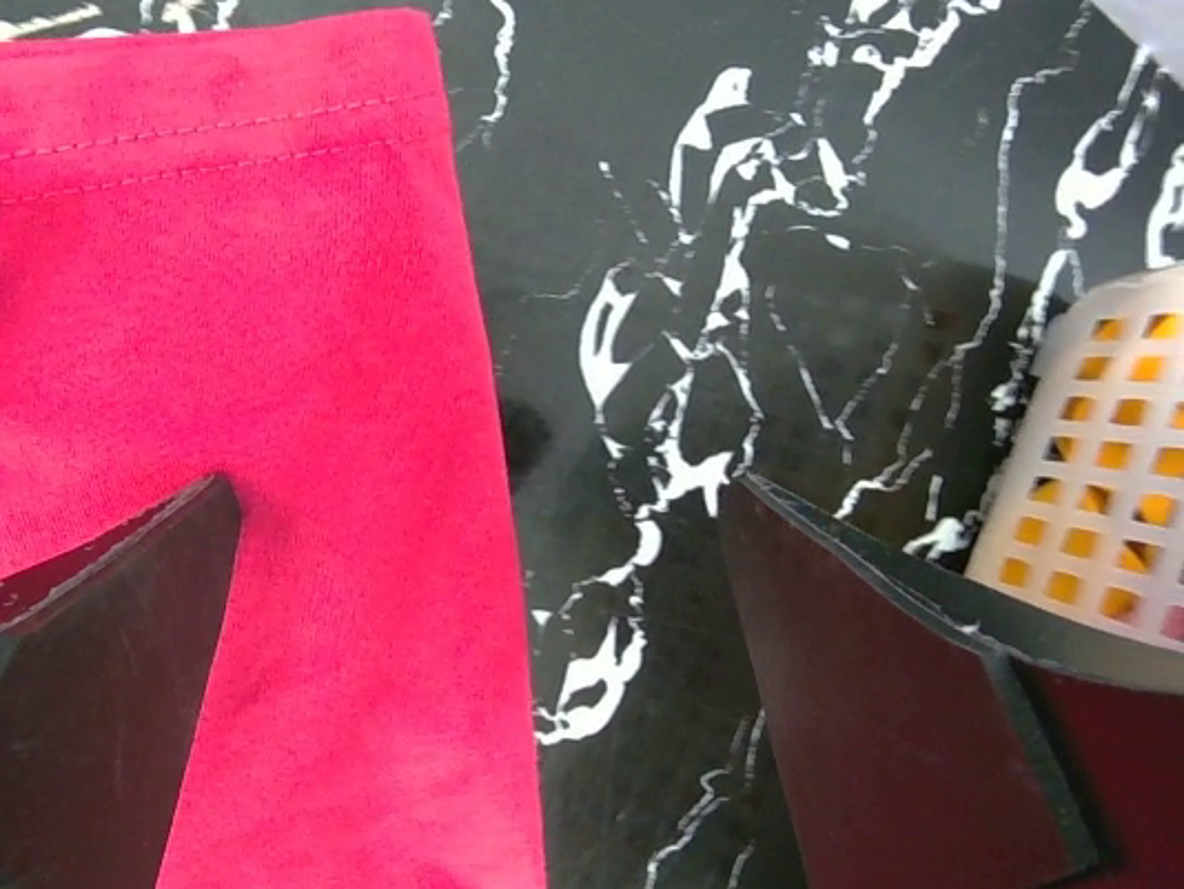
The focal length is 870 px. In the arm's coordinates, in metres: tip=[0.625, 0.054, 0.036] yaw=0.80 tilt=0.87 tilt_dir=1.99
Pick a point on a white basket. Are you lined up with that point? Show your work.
White basket: at (1083, 535)
Going straight down, the gripper lands at: (435, 478)
Error right in the image ≈ 0.138 m
Error up in the image ≈ -0.019 m
Image right, in the arm's axes = (cos(yaw), sin(yaw)) = (cos(0.80), sin(0.80)) = (0.697, 0.717)
Image up, in the arm's axes = (-sin(yaw), cos(yaw)) = (-0.717, 0.697)
Move = error right * image right + error up * image up = 0.138 * (0.697, 0.717) + (-0.019) * (-0.717, 0.697) = (0.110, 0.086) m
Target = tip + move = (0.625, 0.054) + (0.110, 0.086) = (0.735, 0.140) m
Length of the move = sqrt(0.110^2 + 0.086^2) = 0.140 m
Lined up (within 0.02 m)? 0.140 >= 0.02, so no
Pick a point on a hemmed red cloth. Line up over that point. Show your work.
Hemmed red cloth: at (83, 276)
Going straight down, the gripper lands at: (435, 478)
Error right in the image ≈ -0.060 m
Error up in the image ≈ 0.038 m
Image right, in the arm's axes = (cos(yaw), sin(yaw)) = (cos(0.80), sin(0.80)) = (0.697, 0.717)
Image up, in the arm's axes = (-sin(yaw), cos(yaw)) = (-0.717, 0.697)
Move = error right * image right + error up * image up = -0.060 * (0.697, 0.717) + 0.038 * (-0.717, 0.697) = (-0.069, -0.017) m
Target = tip + move = (0.625, 0.054) + (-0.069, -0.017) = (0.556, 0.037) m
Length of the move = sqrt((-0.069)^2 + (-0.017)^2) = 0.071 m
Lined up before the move (within 0.02 m)? 0.071 >= 0.02, so no
